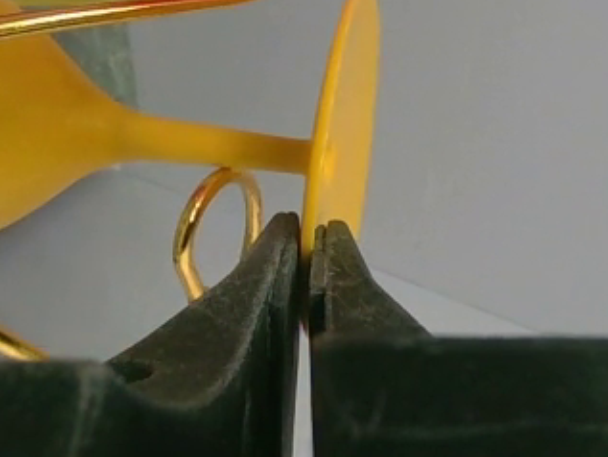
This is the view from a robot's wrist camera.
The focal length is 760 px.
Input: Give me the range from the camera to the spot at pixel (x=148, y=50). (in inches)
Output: I'd estimate 24.5 inches.
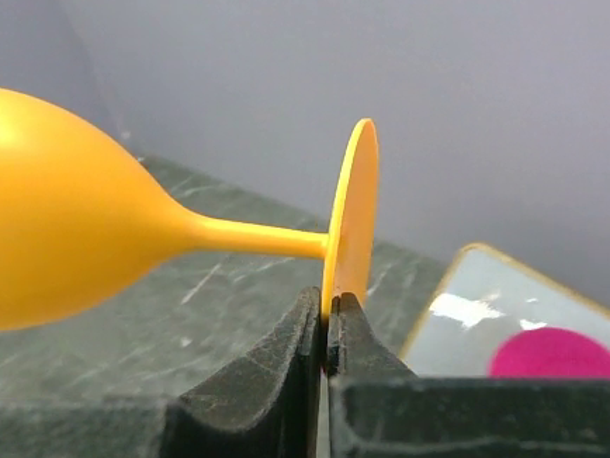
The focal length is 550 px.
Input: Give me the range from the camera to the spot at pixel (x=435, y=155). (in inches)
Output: I'd estimate 25.2 inches.
